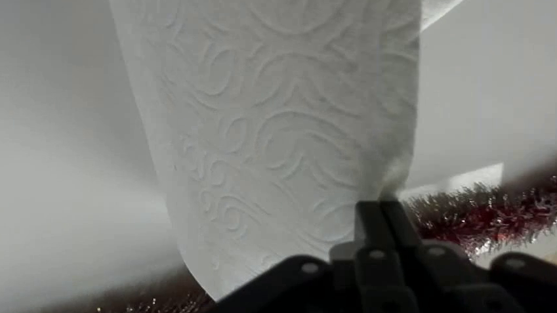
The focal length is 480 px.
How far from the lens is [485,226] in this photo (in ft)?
2.152

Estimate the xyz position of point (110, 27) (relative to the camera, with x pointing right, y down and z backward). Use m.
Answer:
(-0.134, -0.102, -0.395)

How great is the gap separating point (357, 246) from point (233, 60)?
0.239 feet

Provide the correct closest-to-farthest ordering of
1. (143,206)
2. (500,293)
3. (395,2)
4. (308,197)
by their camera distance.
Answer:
(500,293) < (395,2) < (308,197) < (143,206)

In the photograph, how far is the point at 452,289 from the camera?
10.6 centimetres

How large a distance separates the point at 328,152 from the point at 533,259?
6.6 cm

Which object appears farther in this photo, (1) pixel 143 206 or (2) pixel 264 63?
(1) pixel 143 206

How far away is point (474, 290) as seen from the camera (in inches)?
3.96

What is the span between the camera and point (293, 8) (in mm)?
145

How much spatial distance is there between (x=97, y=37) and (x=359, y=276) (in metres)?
0.347

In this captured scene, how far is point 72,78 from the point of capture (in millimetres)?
400

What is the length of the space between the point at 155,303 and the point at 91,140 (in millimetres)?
200

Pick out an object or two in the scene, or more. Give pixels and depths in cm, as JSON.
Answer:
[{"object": "embossed napkin", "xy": [279, 84], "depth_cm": 15.5}]

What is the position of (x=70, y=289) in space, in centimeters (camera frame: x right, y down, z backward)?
(-20.7, 13.2, -48.1)

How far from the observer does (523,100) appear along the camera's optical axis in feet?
1.899

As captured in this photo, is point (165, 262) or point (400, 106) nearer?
point (400, 106)

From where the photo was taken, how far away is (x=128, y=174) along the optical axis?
450mm

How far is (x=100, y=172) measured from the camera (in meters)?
0.440
